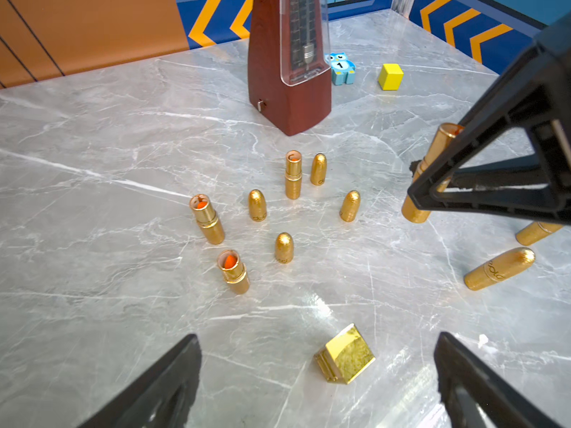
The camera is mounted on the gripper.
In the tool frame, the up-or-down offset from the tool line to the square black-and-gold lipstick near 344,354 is 4.9 centimeters down.
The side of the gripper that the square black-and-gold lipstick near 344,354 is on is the right.
